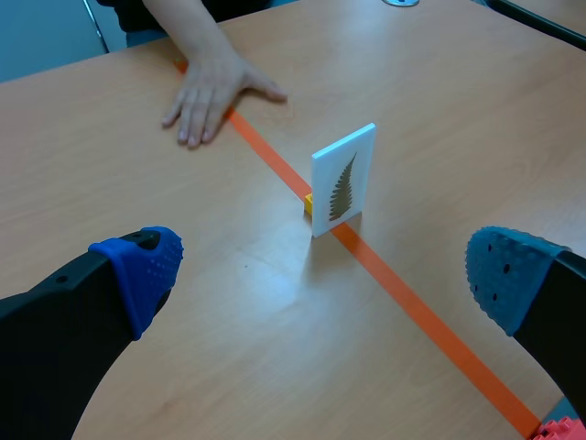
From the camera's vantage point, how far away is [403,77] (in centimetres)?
53.4

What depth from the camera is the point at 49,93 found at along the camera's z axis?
0.481m

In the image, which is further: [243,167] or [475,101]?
[475,101]

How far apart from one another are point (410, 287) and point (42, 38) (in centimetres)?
105.7

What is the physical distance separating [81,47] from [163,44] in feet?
1.787

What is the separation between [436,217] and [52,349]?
370mm

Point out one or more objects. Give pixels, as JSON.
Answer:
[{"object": "small yellow block", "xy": [309, 203]}]

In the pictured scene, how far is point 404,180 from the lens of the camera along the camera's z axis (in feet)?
1.348

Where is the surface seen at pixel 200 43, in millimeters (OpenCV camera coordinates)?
(-125, -240, 467)

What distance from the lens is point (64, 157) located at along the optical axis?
1.356 feet

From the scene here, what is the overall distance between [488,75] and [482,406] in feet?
1.601

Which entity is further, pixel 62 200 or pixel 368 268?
pixel 62 200

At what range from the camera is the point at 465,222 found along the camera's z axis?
14.93 inches

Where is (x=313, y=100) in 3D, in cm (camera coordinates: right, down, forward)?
(2.4, -17.3, 49.2)

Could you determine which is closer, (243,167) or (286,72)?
(243,167)

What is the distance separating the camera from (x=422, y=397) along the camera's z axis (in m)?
0.276

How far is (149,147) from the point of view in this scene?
428 mm

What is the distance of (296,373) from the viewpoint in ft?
0.932
